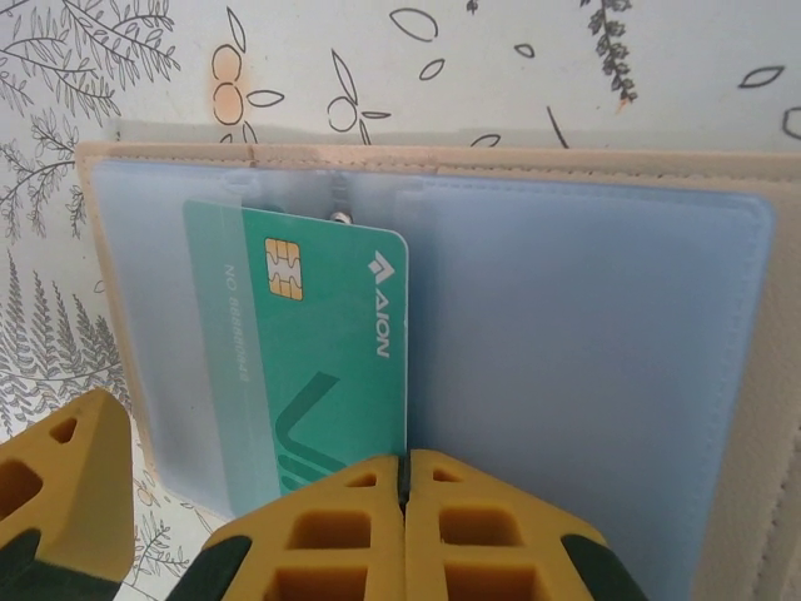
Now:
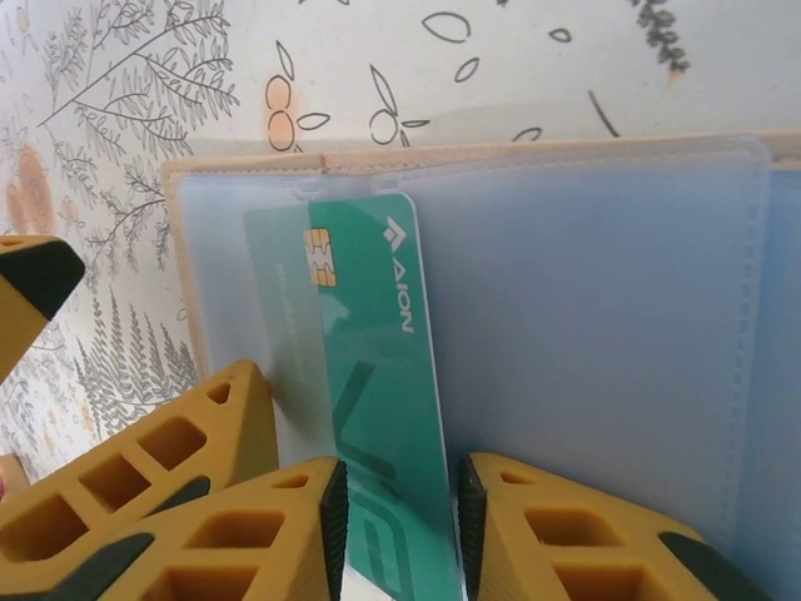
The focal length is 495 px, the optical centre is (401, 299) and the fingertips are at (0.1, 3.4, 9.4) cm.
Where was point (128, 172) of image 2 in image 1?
[36, 125]
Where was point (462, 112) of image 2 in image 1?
[424, 109]
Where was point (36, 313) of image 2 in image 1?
out of view
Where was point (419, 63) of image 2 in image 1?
[384, 55]
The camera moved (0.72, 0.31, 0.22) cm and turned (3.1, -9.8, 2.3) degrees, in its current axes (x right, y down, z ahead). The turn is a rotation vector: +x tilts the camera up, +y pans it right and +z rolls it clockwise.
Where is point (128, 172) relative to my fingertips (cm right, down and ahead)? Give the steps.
Match in image 1: (36, 125)
Lens distortion: small
With the camera's turn undone = (36, 125) rotated by (-3.1, 9.8, -2.3) degrees = (152, 182)
Parallax in x = 152 − 128 = 24 px
Pixels from centre = 152 − 401 = -249 px
Depth = (focal length × move right − pixels from centre × move ahead) / parallax = (495 × 0.72 − (-249) × 0.22) / 24 = (356.4 − (-54.78)) / 24 = 411.18 / 24 = 17.1 cm
Right of the camera ≈ -9.6 cm
Down from the camera ≈ -4.4 cm
From the fingertips = (right, down, depth) − fingertips = (-9.6, -4.4, 17.1) − (0.1, 3.4, 9.4) = (-9.7, -7.8, 7.7) cm
If I closed now, would that point be between the fingertips? no
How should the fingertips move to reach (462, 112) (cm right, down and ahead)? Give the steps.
Match in image 1: (424, 109)
Lens distortion: small
With the camera's turn undone = (424, 109) rotated by (-3.1, 9.8, -2.3) degrees = (502, 133)
Parallax in x = 502 − 462 = 40 px
Pixels from centre = 502 − 401 = 101 px
Depth = (focal length × move right − pixels from centre × move ahead) / parallax = (495 × 0.72 − 101 × 0.22) / 40 = (356.4 − 22.22) / 40 = 334.18 / 40 = 8.4 cm
Right of the camera = (x − centre x) × depth / focal length = (462 − 401) × 8.4 / 495 = 1.0 cm
Down from the camera = (y − centre y) × depth / focal length = (112 − 299) × 8.4 / 495 = -3.2 cm
From the fingertips = (right, down, depth) − fingertips = (1.0, -3.2, 8.4) − (0.1, 3.4, 9.4) = (0.9, -6.6, -1.0) cm
If I closed now, would that point be between the fingertips? no
